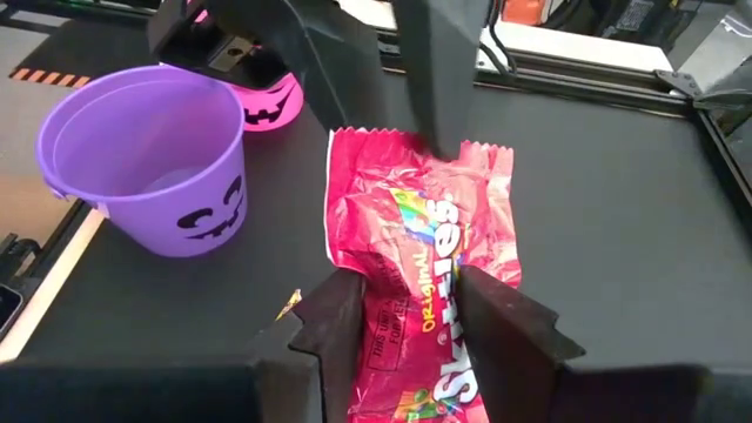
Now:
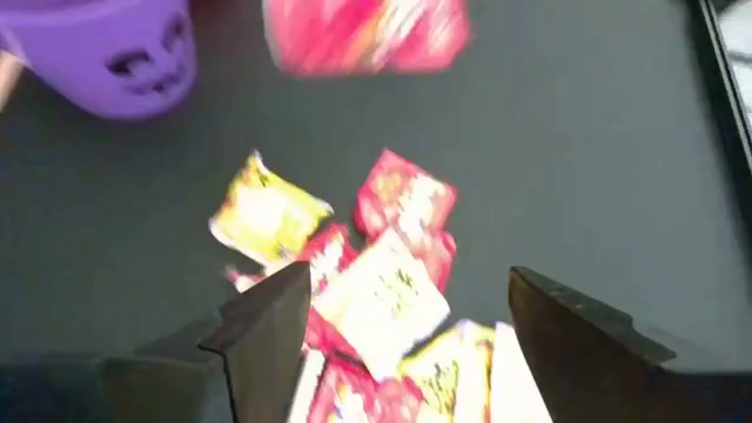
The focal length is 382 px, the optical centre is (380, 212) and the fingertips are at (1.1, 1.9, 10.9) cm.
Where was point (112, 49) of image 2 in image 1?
[184, 213]
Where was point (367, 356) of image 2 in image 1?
out of view
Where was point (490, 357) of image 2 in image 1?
out of view
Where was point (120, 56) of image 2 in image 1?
[189, 216]
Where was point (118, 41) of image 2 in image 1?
[189, 206]
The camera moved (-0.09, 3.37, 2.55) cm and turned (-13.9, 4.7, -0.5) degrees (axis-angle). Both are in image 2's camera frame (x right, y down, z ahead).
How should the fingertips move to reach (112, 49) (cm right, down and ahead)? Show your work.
Same point in image 1: (184, 213)
Lens distortion: small
Without the rotation = (184, 213) rotated by (13.9, -4.7, 0.5) degrees = (136, 114)
Disparity in y = 114 − 49 = 65 px
Pixels from centre = 114 − 212 = -98 px
Depth = (focal length × move down − pixels from centre × move ahead) ÷ disparity = (382 × 3.37 − (-98) × 2.55) ÷ 65 = (1287.34 − (-249.9)) ÷ 65 = 1537.24 ÷ 65 = 23.6 cm
Right of the camera ≈ -16.8 cm
Down from the camera ≈ -10.2 cm
Offset = (right, down, depth) − fingertips = (-16.8, -10.2, 23.6) − (1.1, 1.9, 10.9) = (-17.9, -12.1, 12.7) cm
Is that point where the fingertips would close? no
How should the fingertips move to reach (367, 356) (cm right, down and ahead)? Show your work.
Same point in image 1: out of view, so can't triangulate
Depth by eye ≈ 27.0 cm
Right of the camera = (x − centre x) × depth ÷ focal length = (367 − 380) × 27.0 ÷ 382 = -0.9 cm
Down from the camera = (y − centre y) × depth ÷ focal length = (356 − 212) × 27.0 ÷ 382 = 10.2 cm
Offset = (right, down, depth) − fingertips = (-0.9, 10.2, 27.0) − (1.1, 1.9, 10.9) = (-2.0, 8.3, 16.1) cm
Is that point where the fingertips would close? no
